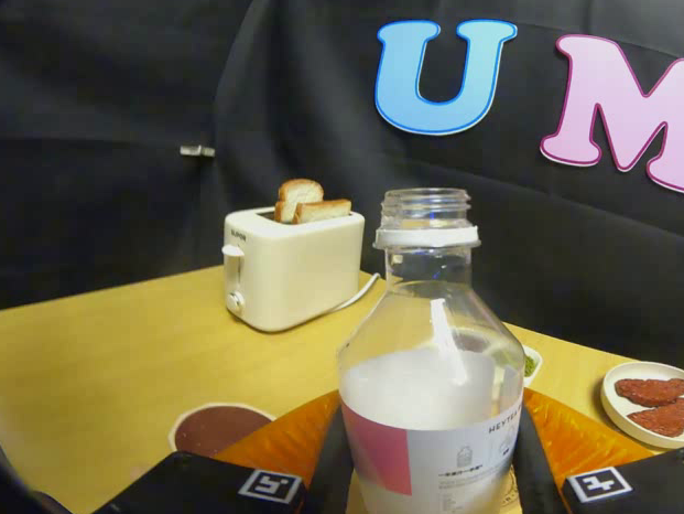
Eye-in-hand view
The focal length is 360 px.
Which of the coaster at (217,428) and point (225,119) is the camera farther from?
point (225,119)
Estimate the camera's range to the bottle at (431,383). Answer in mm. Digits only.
90
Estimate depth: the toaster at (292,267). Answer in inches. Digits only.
19
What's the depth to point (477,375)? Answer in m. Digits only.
0.09
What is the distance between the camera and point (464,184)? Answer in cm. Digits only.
67
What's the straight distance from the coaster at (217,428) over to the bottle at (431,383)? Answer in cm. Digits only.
18
